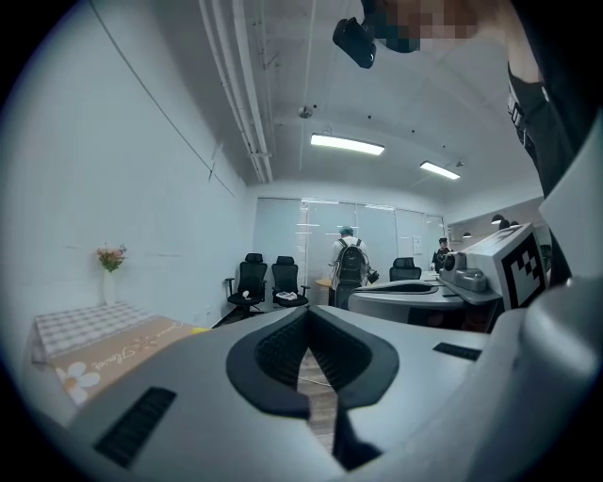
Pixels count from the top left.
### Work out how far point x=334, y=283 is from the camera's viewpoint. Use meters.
Around 1.567 m.

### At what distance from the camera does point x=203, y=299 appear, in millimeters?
It's roughly 1397 mm from the lens.

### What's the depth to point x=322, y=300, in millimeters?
It's about 2615 mm away.

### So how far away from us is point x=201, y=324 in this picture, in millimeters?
I'd say 1277 mm.

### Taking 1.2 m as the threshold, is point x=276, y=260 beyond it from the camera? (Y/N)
Y

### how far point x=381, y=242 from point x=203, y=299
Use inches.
Around 126.5 in, point to point.

